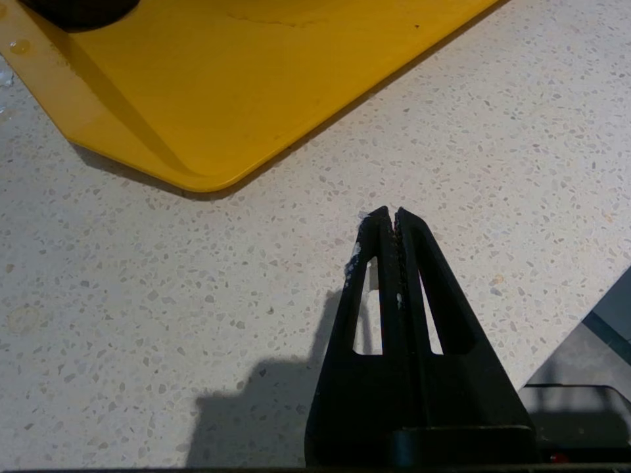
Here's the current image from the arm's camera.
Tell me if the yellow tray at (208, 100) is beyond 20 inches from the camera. No
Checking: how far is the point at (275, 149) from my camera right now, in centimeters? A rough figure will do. 23 centimeters, roughly.
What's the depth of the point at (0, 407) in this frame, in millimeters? 199 millimeters, roughly.
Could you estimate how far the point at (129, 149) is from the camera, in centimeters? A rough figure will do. The camera is 23 centimeters from the point at (129, 149).
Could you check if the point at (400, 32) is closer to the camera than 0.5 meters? Yes
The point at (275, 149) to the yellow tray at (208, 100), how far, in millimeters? 64 millimeters
